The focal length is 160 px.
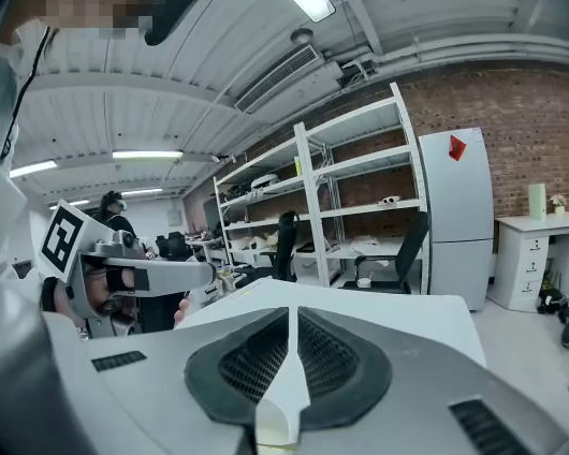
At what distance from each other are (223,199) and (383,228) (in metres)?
2.829

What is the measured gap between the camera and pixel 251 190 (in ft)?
7.426

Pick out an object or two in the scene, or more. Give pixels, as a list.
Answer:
- brick wall (546, 104)

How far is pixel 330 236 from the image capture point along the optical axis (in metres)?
2.284

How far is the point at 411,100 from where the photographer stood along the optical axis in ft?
4.177

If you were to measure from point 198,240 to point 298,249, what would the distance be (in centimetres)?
400.6

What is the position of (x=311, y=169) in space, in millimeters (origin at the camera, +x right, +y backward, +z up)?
(279, -1592, 601)

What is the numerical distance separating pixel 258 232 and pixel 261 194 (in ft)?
4.369

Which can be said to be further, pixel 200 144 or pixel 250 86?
pixel 200 144

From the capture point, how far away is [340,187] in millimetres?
2057

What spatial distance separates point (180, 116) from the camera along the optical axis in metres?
2.059

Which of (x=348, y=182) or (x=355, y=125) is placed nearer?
(x=355, y=125)

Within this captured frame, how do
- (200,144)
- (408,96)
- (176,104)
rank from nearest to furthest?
(408,96)
(176,104)
(200,144)

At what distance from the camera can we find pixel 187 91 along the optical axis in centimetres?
150.6

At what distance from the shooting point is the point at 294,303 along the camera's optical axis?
0.534m

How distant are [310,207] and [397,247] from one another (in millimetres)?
949

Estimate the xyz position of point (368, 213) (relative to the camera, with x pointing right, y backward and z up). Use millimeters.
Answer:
(1051, -1877, 181)

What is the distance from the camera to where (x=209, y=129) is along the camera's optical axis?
271.6 cm
